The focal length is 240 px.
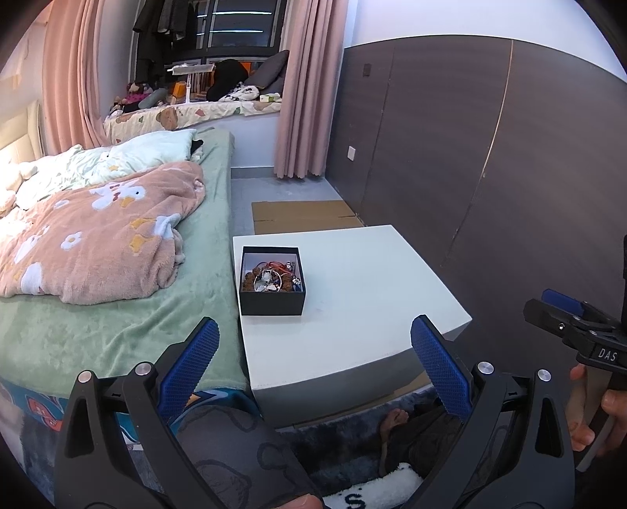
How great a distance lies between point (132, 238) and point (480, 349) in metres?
1.131

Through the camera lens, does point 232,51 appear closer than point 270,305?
No

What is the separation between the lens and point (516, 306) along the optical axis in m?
0.571

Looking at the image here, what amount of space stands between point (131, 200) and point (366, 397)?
796mm

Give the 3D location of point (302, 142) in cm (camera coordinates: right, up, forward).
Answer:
(-8.6, 84.8, 174.5)

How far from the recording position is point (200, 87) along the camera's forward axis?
184.0 centimetres

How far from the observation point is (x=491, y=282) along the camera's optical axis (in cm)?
68.1

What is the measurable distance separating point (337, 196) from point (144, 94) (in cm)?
229.2

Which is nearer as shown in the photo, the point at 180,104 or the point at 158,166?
the point at 158,166

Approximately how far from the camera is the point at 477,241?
73.5 cm

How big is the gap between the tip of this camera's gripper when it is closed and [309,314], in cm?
29.3

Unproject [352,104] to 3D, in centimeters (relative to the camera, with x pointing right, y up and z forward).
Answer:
(27.7, 104.8, 147.7)

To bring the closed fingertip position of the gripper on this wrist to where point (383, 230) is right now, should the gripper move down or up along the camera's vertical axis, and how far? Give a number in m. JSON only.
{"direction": "up", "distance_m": 0.095}

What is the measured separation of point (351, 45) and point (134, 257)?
2000 mm

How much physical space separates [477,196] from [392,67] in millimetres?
892

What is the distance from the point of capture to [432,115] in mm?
851

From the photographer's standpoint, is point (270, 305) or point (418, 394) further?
point (418, 394)

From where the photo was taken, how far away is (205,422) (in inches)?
7.59

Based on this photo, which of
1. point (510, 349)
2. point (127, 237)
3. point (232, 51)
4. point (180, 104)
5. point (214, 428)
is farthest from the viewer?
point (232, 51)

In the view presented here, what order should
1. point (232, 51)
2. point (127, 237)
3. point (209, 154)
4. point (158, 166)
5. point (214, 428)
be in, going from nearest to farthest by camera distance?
point (214, 428) < point (127, 237) < point (158, 166) < point (209, 154) < point (232, 51)

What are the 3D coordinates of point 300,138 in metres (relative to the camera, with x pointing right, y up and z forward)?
(-0.101, 0.881, 1.731)

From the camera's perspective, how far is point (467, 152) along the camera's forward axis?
2.367 ft

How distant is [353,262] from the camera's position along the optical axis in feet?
1.775

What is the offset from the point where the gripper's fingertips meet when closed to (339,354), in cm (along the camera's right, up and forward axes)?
(4.2, -12.8, 22.4)

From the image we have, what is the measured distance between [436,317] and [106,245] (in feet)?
2.243

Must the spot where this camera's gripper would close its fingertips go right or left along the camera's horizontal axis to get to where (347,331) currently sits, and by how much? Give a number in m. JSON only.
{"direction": "right", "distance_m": 0.058}

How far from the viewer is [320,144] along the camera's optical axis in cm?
182.7
